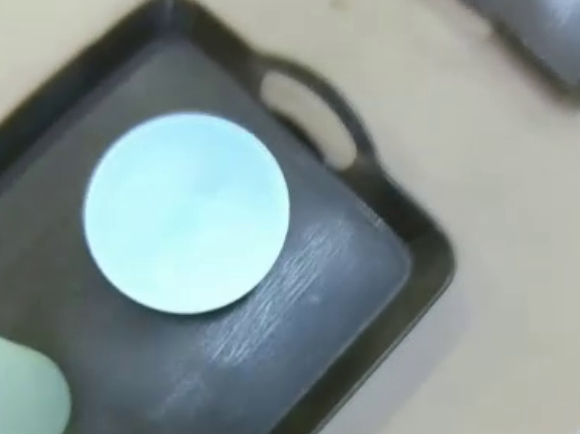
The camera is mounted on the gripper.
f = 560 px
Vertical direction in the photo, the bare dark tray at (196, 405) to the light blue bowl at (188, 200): up.
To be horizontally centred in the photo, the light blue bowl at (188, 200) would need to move right.
